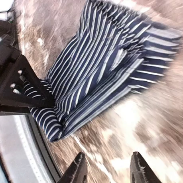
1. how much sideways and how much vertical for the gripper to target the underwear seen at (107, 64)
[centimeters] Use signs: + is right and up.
[-0.1, +5.9]
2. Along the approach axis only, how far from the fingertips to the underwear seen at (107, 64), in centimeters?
6.8
